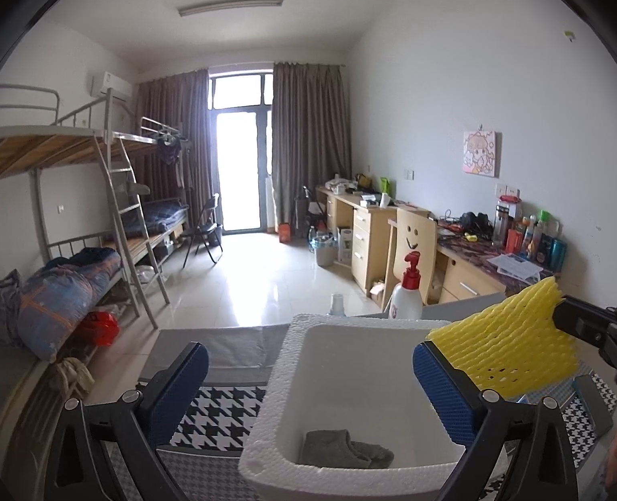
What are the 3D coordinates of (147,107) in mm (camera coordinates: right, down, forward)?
(-2464, -2265, 2748)

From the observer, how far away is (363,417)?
24.1 centimetres

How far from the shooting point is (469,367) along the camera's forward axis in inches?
4.82

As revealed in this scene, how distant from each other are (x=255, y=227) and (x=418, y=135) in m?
2.758

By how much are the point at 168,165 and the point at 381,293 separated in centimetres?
334.8

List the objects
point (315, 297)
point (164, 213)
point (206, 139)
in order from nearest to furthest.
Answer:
1. point (315, 297)
2. point (164, 213)
3. point (206, 139)

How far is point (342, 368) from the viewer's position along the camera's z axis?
0.778 ft

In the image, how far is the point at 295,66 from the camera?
3.009 m

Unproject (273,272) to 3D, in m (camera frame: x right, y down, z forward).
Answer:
(-0.358, 0.222, 2.503)

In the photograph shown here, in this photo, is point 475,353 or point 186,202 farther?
point 186,202

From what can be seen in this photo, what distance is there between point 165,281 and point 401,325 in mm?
2614

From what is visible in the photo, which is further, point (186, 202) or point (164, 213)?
point (186, 202)

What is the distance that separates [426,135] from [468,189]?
0.677m

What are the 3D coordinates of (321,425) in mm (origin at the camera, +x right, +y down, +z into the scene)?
(16, 203, 238)

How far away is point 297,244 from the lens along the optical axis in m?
3.319

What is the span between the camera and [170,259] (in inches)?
111.91

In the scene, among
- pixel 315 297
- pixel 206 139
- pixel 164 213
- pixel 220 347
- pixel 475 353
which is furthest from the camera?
pixel 206 139

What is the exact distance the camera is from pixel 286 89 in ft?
10.245

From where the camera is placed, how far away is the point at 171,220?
2753 millimetres

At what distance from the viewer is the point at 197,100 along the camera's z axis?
289.6 cm

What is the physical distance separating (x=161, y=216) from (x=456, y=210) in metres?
3.148

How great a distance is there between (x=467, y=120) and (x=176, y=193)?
3586 mm

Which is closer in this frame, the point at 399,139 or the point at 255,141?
the point at 399,139
